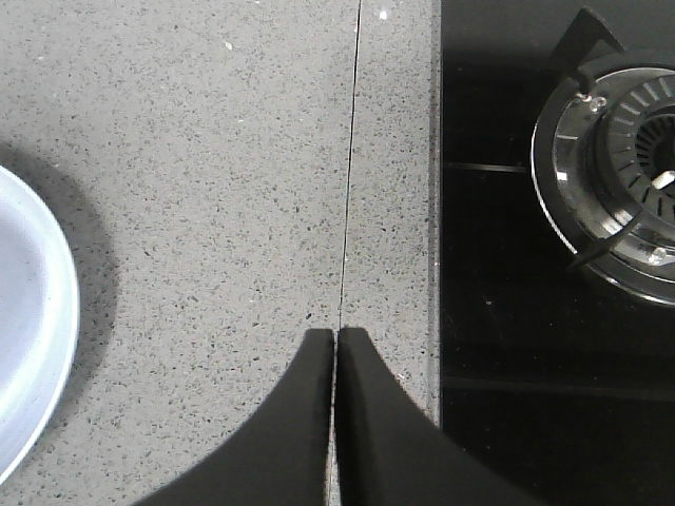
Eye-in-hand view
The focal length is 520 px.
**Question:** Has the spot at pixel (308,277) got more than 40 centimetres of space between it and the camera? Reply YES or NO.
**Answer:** NO

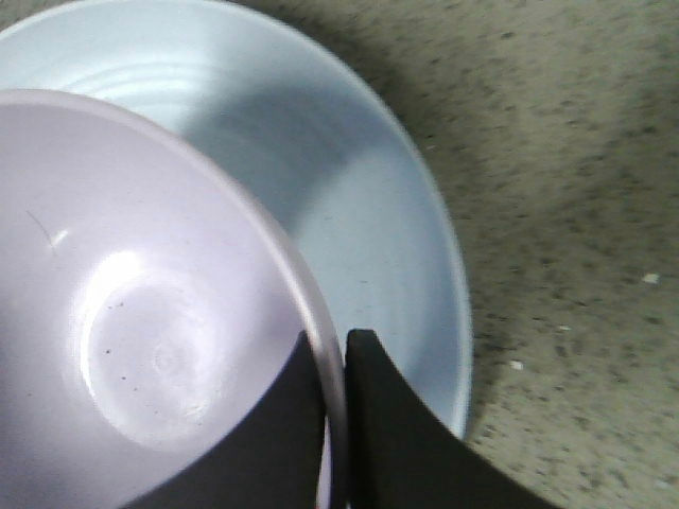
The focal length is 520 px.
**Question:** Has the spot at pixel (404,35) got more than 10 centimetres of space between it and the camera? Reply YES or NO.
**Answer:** YES

